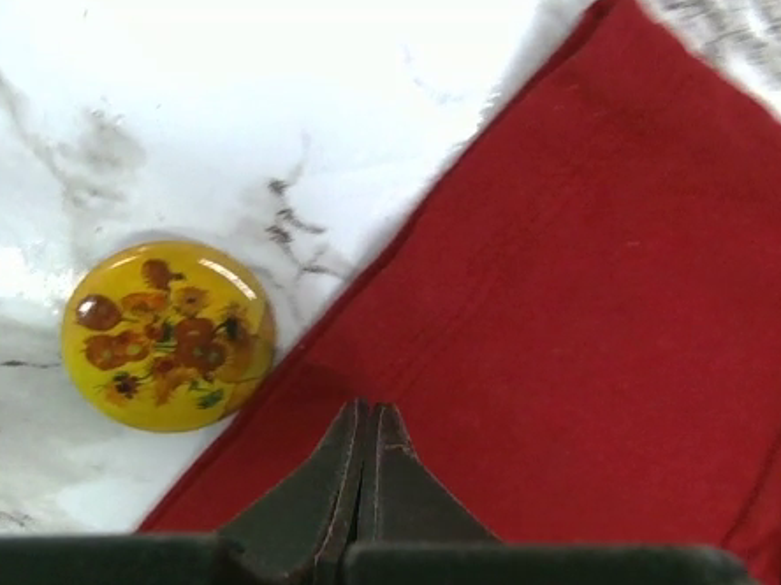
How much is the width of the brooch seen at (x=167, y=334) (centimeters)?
4.4 centimeters
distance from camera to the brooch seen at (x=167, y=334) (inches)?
5.7 inches
